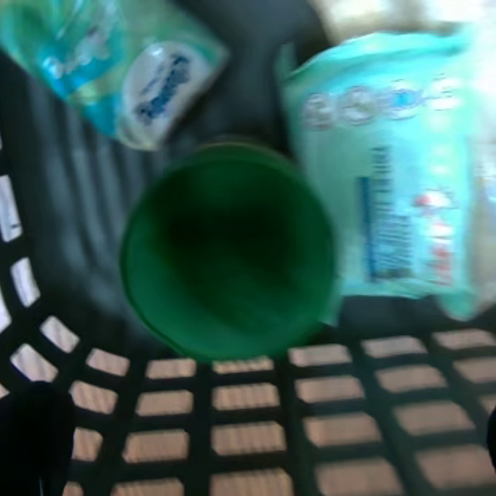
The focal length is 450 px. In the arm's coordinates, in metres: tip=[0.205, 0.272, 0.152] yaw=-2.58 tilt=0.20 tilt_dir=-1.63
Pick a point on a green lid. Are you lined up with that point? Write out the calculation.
Green lid: pixel (229, 250)
Where the gripper would land: (256, 319)
Error right in the picture ≈ -0.007 m
Error up in the picture ≈ 0.020 m
Picture right, in the arm's axes = (cos(yaw), sin(yaw)) = (cos(-2.58), sin(-2.58)) = (-0.846, -0.533)
Picture up, in the arm's axes = (-sin(yaw), cos(yaw)) = (0.533, -0.846)
Move = error right × picture right + error up × picture up = -0.007 × (-0.846, -0.533) + 0.020 × (0.533, -0.846) = (0.017, -0.013) m
Target = tip + move = (0.205, 0.272) + (0.017, -0.013) = (0.222, 0.259) m
Length of the move = √(0.017² + (-0.013)²) = 0.021 m
Lined up (within 0.02 m)? 0.021 ≥ 0.02, so no
